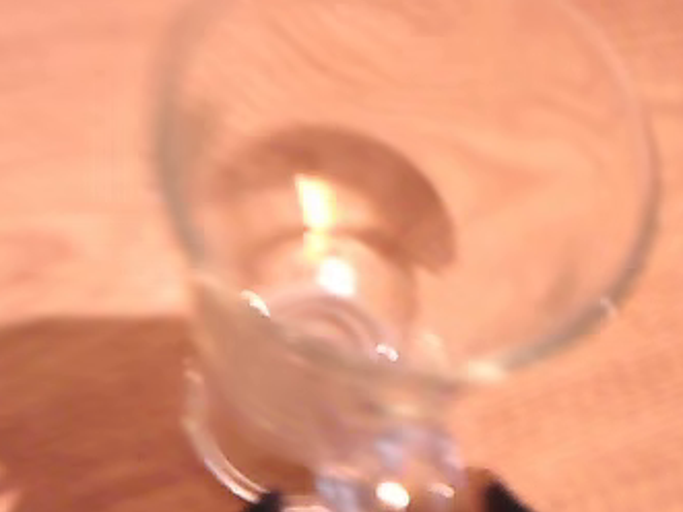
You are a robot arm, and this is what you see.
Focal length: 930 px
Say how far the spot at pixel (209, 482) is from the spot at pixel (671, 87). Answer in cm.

About 17.2 cm, straight-line.

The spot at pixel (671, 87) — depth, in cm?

Its depth is about 27.2 cm.

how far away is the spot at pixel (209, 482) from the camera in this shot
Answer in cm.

The depth is 20.5 cm.

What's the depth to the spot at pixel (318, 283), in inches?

It's about 8.9 in away.

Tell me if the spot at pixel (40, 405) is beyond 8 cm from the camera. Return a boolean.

True

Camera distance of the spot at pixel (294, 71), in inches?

Somewhere near 10.0 in.

